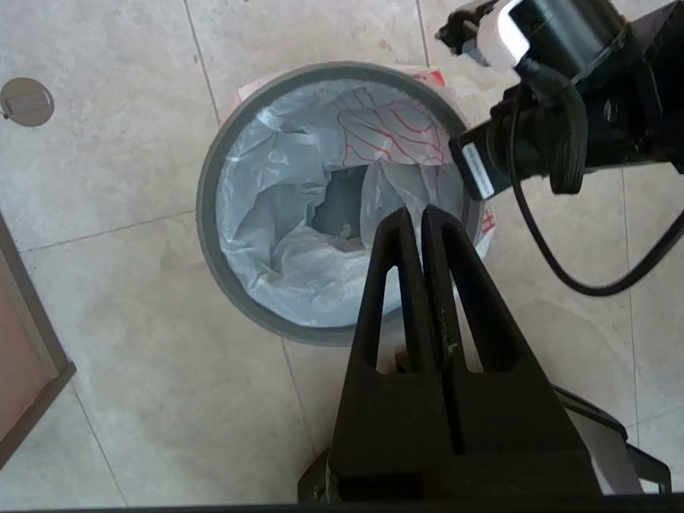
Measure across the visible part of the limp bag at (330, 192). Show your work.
True size ≈ 23.2 cm
Opposite edges: (241, 283), (419, 103)
Size in the image = √((419 − 241)² + (283 − 103)²) = 253 px
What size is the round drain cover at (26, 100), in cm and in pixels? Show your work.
True size ≈ 5.9 cm
Opposite edges: (26, 78), (26, 125)
Size in the image = 125 − 78 = 47 px
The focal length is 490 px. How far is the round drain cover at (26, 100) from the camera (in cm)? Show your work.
Depth = focal length × true size ÷ size in the image = 490 × 5.9 ÷ 47 = 61.5 cm
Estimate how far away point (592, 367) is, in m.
0.90
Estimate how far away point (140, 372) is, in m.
0.73
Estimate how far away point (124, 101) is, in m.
0.65
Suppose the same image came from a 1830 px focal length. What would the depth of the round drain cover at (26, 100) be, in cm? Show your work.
Depth = focal length × true size ÷ size in the image = 1830 × 5.9 ÷ 47 = 229.7 cm
